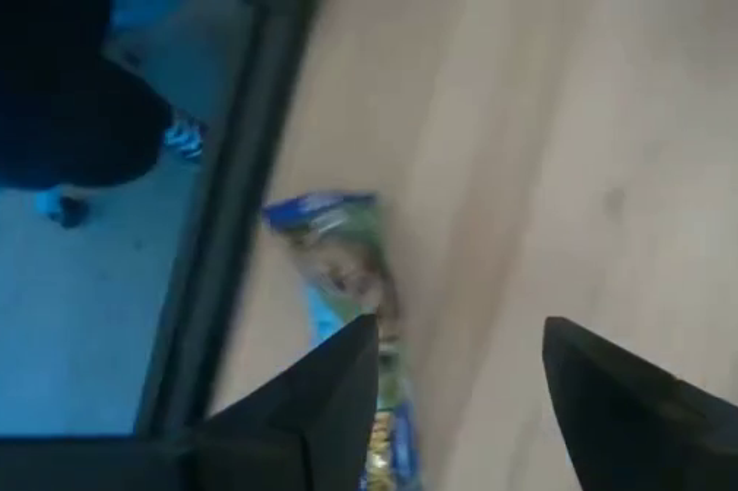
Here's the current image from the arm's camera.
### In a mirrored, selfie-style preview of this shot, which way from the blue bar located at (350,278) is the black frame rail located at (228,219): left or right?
right

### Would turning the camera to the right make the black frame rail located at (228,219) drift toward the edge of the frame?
yes

